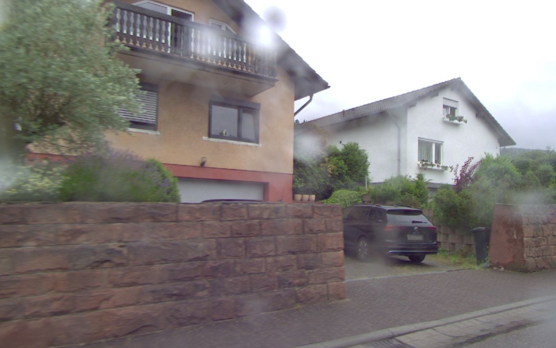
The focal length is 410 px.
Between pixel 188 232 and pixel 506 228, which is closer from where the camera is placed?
pixel 188 232

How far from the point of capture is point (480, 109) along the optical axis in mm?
24533

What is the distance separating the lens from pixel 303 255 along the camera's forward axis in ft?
19.2

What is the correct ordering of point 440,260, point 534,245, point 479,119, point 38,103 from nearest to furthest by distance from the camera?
1. point 38,103
2. point 534,245
3. point 440,260
4. point 479,119

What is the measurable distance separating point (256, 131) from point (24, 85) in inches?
385

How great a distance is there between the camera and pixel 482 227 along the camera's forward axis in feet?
32.9

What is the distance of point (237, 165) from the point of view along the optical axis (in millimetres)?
14195

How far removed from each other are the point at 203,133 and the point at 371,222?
6.44 metres

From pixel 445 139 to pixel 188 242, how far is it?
68.9 feet

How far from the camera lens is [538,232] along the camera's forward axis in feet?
31.2

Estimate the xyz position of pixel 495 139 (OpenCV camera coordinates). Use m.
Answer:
(13.61, -2.02, 25.91)

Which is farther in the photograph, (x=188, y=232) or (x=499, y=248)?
(x=499, y=248)

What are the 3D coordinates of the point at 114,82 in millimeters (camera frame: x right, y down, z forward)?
(-2302, -1230, 5791)

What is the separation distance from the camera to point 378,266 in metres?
8.91

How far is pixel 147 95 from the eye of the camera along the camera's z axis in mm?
12547

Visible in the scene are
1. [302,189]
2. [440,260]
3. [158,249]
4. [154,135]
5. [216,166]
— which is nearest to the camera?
[158,249]

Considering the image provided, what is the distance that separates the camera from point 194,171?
13.4m

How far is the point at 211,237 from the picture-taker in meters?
5.26

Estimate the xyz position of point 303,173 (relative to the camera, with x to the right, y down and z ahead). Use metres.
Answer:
(0.95, 0.00, 15.74)

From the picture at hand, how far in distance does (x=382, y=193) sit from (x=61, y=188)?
11629 mm

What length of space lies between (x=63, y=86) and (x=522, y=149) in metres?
29.8

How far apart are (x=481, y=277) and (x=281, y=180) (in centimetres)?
847

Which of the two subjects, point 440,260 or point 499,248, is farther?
point 440,260
